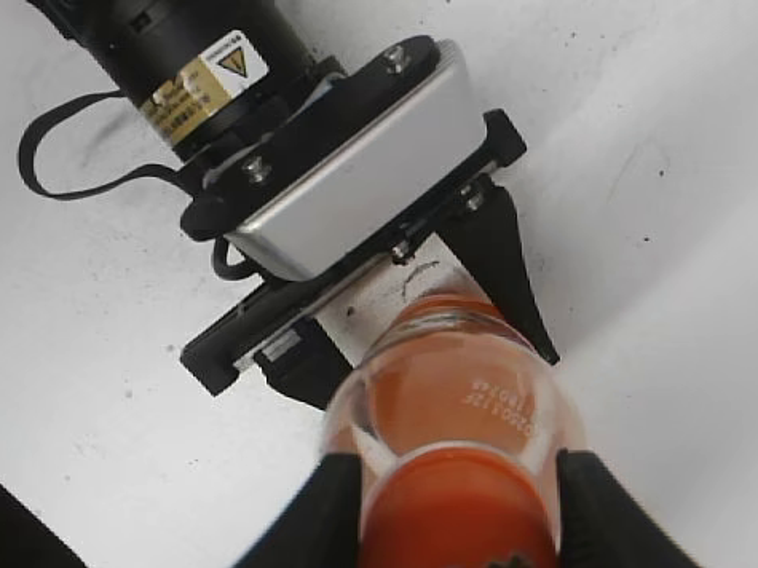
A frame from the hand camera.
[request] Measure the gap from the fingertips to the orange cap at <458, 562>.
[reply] 0.017 m
